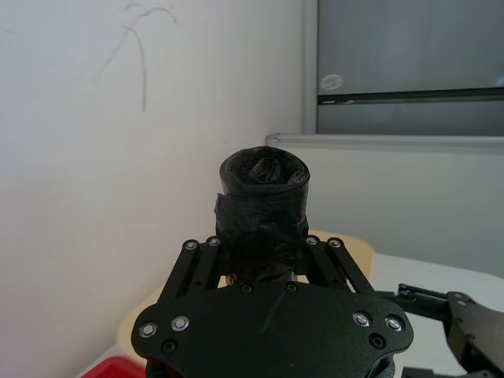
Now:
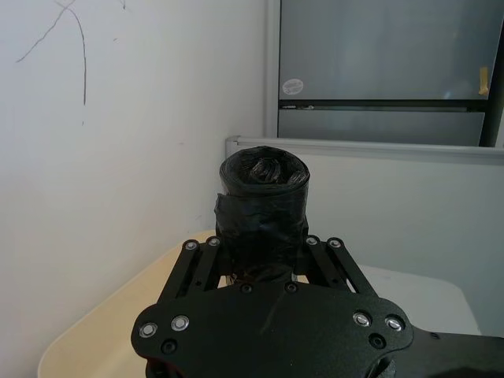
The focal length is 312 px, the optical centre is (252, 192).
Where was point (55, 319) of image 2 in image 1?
[123, 298]
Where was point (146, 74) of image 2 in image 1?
[194, 80]
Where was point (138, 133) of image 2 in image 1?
[188, 134]
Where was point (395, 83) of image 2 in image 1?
[439, 72]
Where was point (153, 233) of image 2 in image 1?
[202, 226]
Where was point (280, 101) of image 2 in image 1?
[319, 96]
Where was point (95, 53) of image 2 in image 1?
[152, 65]
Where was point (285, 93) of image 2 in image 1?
[324, 88]
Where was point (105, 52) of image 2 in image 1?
[160, 63]
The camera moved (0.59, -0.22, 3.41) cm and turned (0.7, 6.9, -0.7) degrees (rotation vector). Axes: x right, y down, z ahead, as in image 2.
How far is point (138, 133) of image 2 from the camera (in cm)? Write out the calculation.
Match in image 1: (188, 134)
Lens distortion: small
With the camera's turn undone = (188, 134) rotated by (-0.7, -6.9, 0.7) degrees = (149, 135)
Disparity in x = 149 - 138 = 11 px
Pixels from centre = 149 - 252 = -103 px
Depth = (focal length * move right - pixels from centre * move ahead) / disparity = (312 * 0.59 - (-103) * 3.41) / 11 = (184.08 - (-351.23)) / 11 = 535.31 / 11 = 48.7 cm
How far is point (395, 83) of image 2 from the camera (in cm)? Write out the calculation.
Match in image 1: (439, 72)
Lens distortion: small
With the camera's turn undone = (439, 72) rotated by (-0.7, -6.9, 0.7) degrees = (392, 85)
Disparity in x = 392 - 395 = -3 px, too small to triangulate
Depth: about 95.7 cm
